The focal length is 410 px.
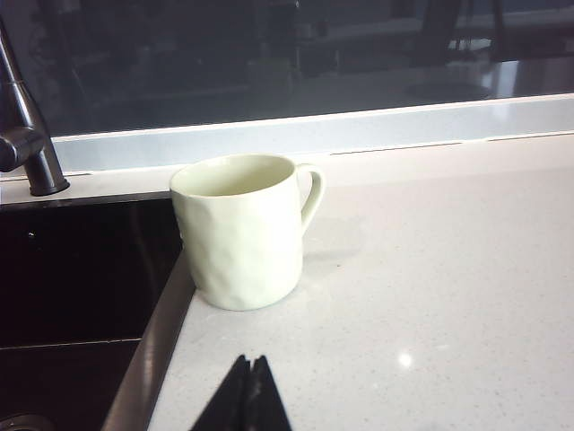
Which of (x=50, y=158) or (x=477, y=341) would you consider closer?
(x=477, y=341)

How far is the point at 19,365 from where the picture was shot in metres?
0.534

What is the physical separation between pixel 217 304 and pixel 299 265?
67mm

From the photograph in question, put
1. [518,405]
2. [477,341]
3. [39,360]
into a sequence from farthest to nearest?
[39,360] > [477,341] > [518,405]

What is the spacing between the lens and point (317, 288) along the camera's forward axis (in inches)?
12.21

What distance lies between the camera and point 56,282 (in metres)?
0.527

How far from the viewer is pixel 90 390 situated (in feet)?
1.610

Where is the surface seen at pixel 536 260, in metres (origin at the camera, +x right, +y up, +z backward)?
(0.191, -0.036, -0.319)

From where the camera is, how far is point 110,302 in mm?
541

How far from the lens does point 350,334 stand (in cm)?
26.3

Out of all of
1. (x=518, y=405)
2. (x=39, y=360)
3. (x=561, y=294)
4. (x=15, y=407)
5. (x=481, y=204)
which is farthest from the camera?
(x=39, y=360)

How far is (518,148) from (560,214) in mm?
202

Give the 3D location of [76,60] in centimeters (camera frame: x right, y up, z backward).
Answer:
(-29.6, 21.1, -56.3)

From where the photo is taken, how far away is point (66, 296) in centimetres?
53.6

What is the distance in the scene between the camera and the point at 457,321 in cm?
26.7

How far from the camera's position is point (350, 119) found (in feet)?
1.918

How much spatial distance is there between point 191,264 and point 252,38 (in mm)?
383

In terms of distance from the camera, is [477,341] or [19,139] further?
[19,139]

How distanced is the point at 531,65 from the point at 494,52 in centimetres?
5.8

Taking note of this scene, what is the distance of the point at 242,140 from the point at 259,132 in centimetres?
2.8

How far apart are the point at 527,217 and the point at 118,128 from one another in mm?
541

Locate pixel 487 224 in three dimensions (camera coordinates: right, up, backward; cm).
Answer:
(18.0, -0.9, -37.7)

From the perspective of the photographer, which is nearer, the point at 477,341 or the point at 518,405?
the point at 518,405
